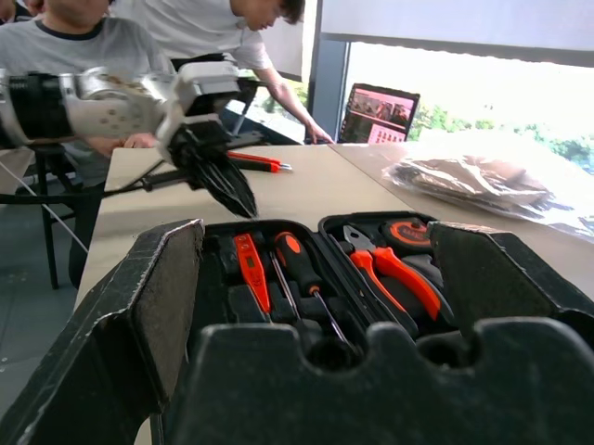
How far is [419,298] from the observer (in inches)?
11.74

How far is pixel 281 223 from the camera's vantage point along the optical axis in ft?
1.19

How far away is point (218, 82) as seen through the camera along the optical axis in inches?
11.92

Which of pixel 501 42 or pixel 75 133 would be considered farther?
pixel 501 42

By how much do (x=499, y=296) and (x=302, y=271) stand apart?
24.0 centimetres

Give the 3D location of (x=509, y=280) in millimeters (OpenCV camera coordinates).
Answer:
(41, 11, 68)

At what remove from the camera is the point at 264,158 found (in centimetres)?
59.0

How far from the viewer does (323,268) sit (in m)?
0.32

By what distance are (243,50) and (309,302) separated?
110.7 centimetres

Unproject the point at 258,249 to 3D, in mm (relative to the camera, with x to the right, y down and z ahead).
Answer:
(-30, 26, 342)

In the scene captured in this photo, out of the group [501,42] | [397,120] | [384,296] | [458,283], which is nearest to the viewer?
[458,283]

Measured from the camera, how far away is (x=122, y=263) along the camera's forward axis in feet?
0.22

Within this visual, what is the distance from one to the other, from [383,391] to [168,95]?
1.121ft

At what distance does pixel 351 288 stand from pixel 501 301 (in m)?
0.22

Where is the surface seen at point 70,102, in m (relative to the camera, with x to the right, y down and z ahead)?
(-0.191, -0.104, 0.314)

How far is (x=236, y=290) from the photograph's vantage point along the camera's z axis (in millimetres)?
283

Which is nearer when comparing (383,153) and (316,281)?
(316,281)

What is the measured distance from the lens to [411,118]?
3.264ft

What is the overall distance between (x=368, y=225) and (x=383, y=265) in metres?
0.07

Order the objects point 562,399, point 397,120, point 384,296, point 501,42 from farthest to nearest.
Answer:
1. point 397,120
2. point 501,42
3. point 384,296
4. point 562,399

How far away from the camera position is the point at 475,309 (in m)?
0.08

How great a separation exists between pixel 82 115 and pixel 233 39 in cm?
90.2

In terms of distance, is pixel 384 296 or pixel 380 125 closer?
pixel 384 296
